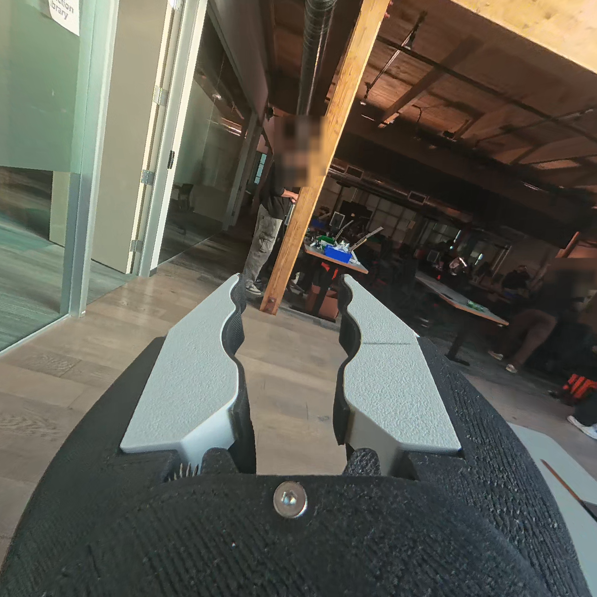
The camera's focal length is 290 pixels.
Query: What's the range from the camera to the surface at [580, 123] in m? Tell me briefly.
Result: It's 3.61 metres away.
Query: what depth is the surface at [322, 85] at
Report lengths in m. Tell me briefly.
Result: Roughly 5.02 metres from the viewpoint.
Query: What depth would a depth sensor at the camera report for the surface at [109, 121] in m? Tell me briefly.
Result: I'd estimate 2.34 metres.
Query: delta depth the surface at [136, 238] vs the surface at [92, 62] in m? Tell me briefly.
Result: Looks like 1.23 metres.
Query: Identify the one closer to the camera: the surface at [586, 431] or the surface at [73, 98]. Tell me briefly.
Result: That's the surface at [73, 98].
Query: How far do you reckon the surface at [322, 85] is from the surface at [136, 238] in m? Tell me briefly.
Result: 4.39 metres or so.
